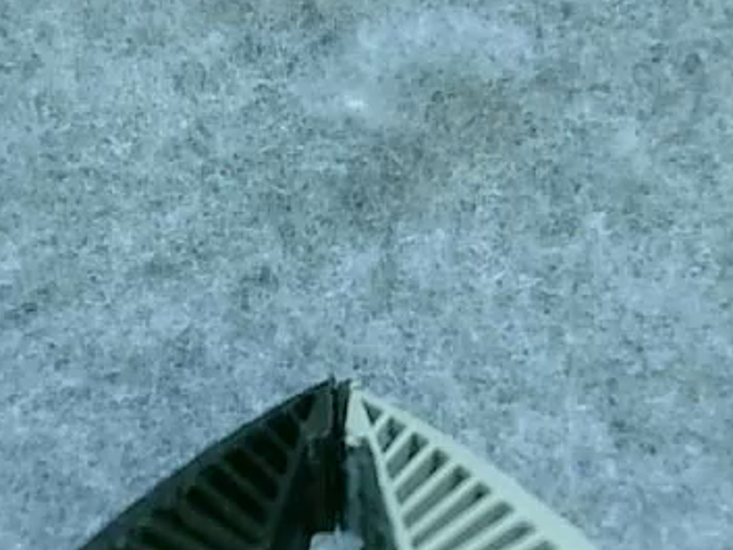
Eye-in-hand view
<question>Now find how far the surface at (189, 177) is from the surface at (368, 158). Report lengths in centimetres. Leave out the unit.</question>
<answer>2.6</answer>
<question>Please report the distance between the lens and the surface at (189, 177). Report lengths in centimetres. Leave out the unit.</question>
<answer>13.8</answer>
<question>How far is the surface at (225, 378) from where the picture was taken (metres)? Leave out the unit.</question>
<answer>0.136</answer>
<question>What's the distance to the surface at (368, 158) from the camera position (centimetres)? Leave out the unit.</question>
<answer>13.4</answer>
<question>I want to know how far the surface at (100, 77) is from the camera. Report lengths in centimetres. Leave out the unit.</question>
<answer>14.0</answer>
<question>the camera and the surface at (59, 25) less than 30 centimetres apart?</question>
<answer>yes</answer>
